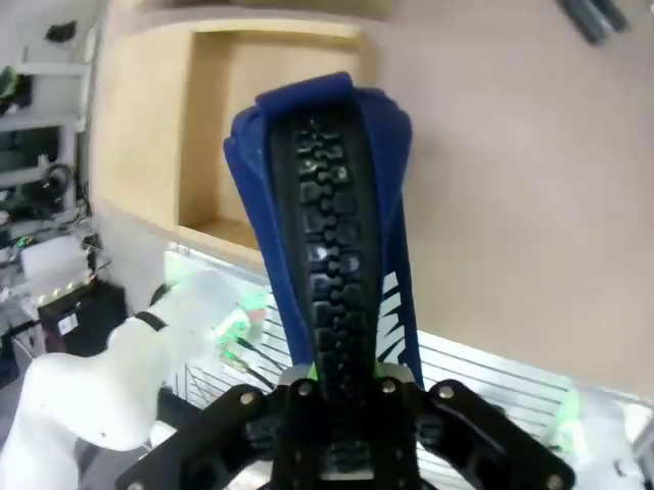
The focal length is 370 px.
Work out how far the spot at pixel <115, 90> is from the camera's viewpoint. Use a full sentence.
Seen from the camera, the spot at pixel <115, 90> lies at a depth of 404 millimetres.
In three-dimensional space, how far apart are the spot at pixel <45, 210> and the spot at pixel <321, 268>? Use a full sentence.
The spot at pixel <45, 210> and the spot at pixel <321, 268> sit about 2167 millimetres from each other.
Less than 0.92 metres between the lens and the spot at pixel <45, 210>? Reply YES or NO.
NO
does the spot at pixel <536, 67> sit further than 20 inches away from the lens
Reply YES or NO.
NO
